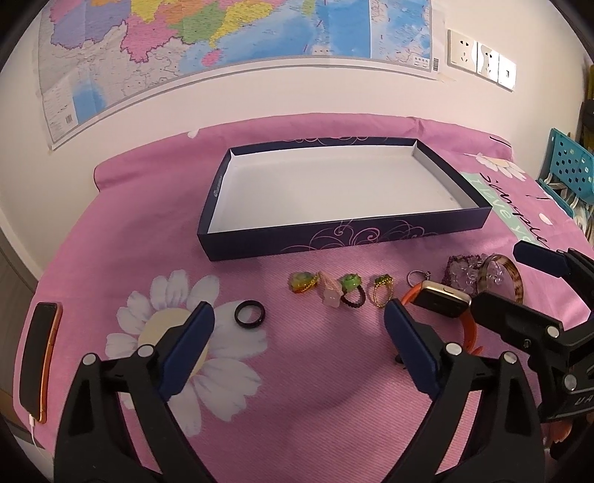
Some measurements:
Which one is less deep in the scene, pixel 299,129 or pixel 231,221? Reply in plain English.
Answer:
Should be pixel 231,221.
Checking: how far is pixel 303,385 from my camera right now? Reply in plain English.
Answer:
Depth: 11.8 cm.
How far from the camera would you say pixel 391,184 is? Reply in plain English.
Answer:
It's about 26.5 cm away.
